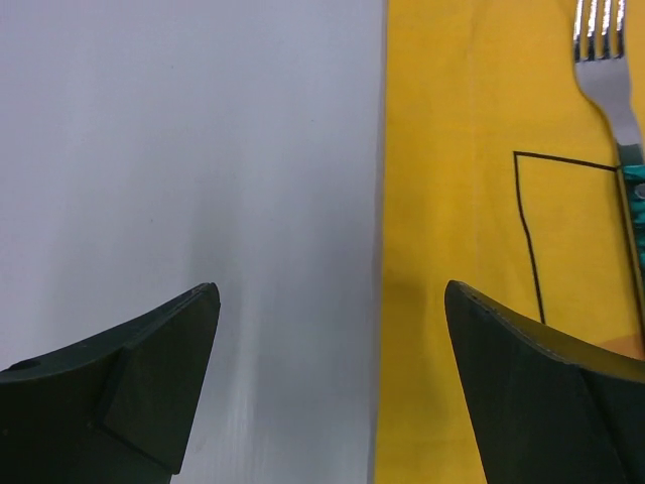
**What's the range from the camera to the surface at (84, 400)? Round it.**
~7 cm

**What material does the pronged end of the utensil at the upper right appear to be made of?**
It appears to be made of shiny metal.

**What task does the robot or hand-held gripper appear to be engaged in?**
It appears to be a tabletop task involving the handling or placement of an eating utensil.

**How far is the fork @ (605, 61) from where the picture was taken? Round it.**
~18 cm

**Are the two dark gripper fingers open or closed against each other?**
The gripper fingers are open, with a clear gap between them.

